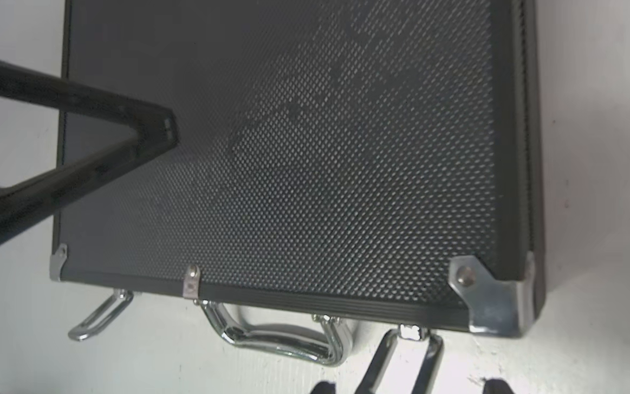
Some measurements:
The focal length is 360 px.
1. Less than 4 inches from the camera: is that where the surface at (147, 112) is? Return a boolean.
False
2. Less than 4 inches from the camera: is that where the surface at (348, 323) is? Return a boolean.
False
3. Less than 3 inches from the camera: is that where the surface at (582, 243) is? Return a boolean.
False
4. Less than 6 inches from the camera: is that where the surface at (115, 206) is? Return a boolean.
False
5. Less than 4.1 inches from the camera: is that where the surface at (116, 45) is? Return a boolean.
False
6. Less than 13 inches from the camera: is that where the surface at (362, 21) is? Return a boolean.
True
